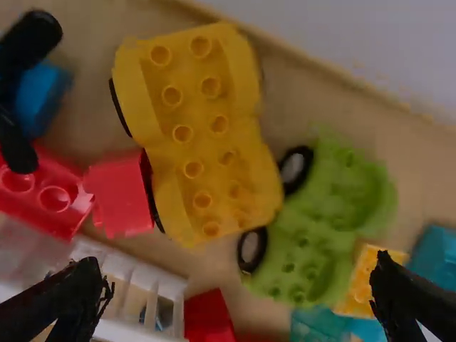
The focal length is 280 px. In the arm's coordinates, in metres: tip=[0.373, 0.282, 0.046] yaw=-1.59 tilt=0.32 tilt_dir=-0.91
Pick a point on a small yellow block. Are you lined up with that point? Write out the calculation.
Small yellow block: at (362, 281)
Spot straight below the gripper: (214, 227)
Gap right in the image ≈ 0.094 m
Gap up in the image ≈ -0.052 m
Image right, in the arm's axes = (cos(yaw), sin(yaw)) = (cos(-1.59), sin(-1.59)) = (-0.019, -1.000)
Image up, in the arm's axes = (-sin(yaw), cos(yaw)) = (1.000, -0.019)
Move = gap right × image right + gap up × image up = 0.094 × (-0.019, -1.000) + (-0.052) × (1.000, -0.019) = (-0.054, -0.093) m
New position = tip + move = (0.373, 0.282) + (-0.054, -0.093) = (0.319, 0.189) m
Distance to move = √((-0.054)² + (-0.093)²) = 0.108 m
Lined up (within 0.02 m)? 0.108 ≥ 0.02, so no
